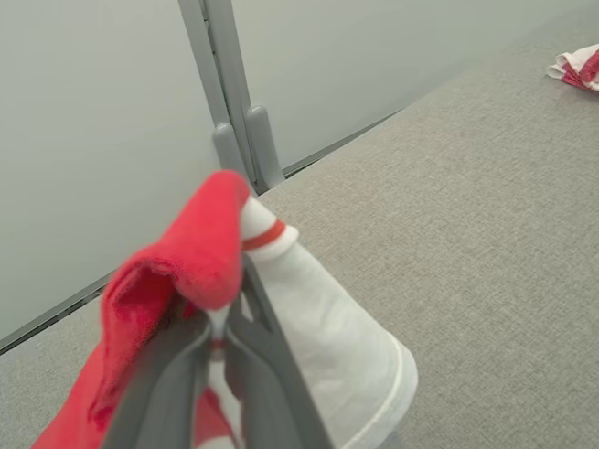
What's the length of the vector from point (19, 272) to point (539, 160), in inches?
approx. 26.8 inches
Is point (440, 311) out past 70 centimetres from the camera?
no
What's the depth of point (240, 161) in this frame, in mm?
approx. 797 millimetres
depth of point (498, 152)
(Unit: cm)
approx. 43.2 centimetres
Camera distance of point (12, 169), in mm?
approx. 549 millimetres
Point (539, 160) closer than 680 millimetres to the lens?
yes
